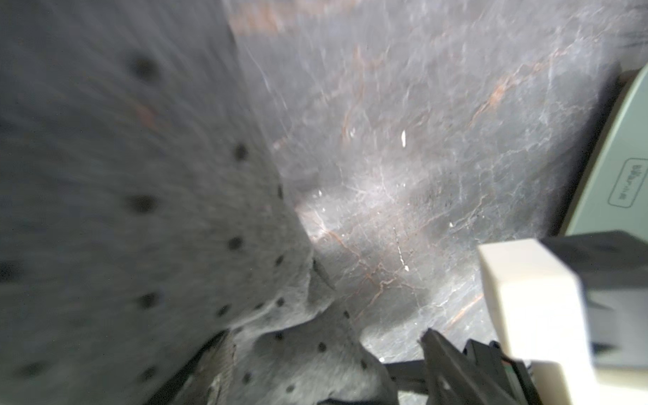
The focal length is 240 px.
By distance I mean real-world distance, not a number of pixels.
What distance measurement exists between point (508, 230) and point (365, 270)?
150mm

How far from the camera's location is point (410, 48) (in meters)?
0.126

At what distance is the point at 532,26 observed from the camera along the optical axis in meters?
0.155

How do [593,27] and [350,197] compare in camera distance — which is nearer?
[350,197]

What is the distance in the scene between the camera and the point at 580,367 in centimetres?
7.4

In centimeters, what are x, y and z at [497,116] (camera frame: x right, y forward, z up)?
(12.3, 16.6, 5.6)

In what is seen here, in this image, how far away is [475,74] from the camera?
14.8 cm

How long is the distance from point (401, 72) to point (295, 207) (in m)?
0.089

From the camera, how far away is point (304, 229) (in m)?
0.130

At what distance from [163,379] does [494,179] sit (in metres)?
0.223

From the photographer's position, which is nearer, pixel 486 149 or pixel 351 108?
pixel 351 108

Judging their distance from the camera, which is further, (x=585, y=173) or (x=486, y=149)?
(x=585, y=173)

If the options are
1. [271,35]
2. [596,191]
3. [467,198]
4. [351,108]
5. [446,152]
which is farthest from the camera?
[596,191]

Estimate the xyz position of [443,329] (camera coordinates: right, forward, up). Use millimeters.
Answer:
(108, 211, -107)

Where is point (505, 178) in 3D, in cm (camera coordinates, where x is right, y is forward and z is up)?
(14.6, 18.9, 1.8)

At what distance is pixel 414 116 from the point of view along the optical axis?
0.139 metres

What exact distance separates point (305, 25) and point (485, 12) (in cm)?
11.4

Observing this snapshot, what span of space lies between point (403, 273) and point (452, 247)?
0.157ft

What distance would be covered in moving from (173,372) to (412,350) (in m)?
0.191

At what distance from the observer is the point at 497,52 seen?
0.492 ft

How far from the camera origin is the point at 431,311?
0.647 feet

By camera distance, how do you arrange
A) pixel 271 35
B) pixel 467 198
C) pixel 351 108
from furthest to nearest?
1. pixel 467 198
2. pixel 351 108
3. pixel 271 35

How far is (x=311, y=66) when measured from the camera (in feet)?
0.360
